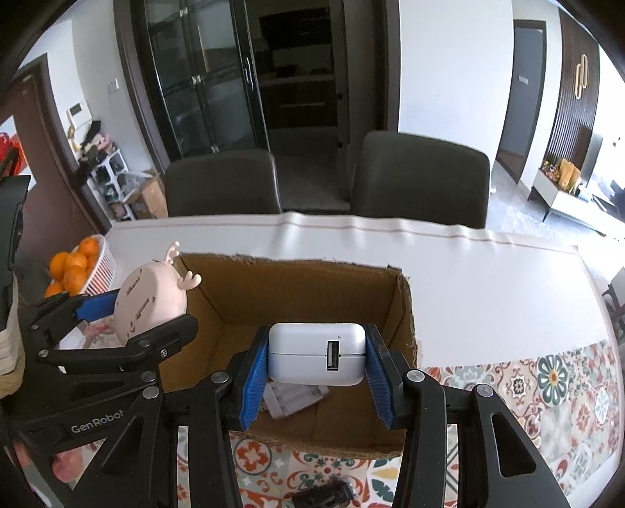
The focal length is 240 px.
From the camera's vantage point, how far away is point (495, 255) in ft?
1.265

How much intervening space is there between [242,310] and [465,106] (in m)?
1.298

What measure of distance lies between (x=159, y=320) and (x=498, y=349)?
41.0 centimetres

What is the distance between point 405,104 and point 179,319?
4.029 feet

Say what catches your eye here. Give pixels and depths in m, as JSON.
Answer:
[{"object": "white USB charger", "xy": [316, 353], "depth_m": 0.099}, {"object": "white battery holder", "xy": [291, 398], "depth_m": 0.244}]

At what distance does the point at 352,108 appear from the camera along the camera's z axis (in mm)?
1154

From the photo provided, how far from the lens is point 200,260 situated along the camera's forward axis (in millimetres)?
226

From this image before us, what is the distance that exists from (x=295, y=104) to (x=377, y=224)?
115.61 inches

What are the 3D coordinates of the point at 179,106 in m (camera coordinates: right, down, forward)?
(-0.872, -1.032, 1.086)

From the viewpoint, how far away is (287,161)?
221.8 centimetres

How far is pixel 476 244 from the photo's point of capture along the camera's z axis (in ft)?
1.343

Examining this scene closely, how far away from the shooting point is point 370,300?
8.82 inches

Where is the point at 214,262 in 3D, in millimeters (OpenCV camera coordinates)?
(-100, -6, 224)

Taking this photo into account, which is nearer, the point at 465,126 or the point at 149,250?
the point at 149,250

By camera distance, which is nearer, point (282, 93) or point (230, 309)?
point (230, 309)

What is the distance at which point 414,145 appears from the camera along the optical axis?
0.524 meters

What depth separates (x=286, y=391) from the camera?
0.246 metres

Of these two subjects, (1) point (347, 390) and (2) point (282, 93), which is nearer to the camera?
(1) point (347, 390)
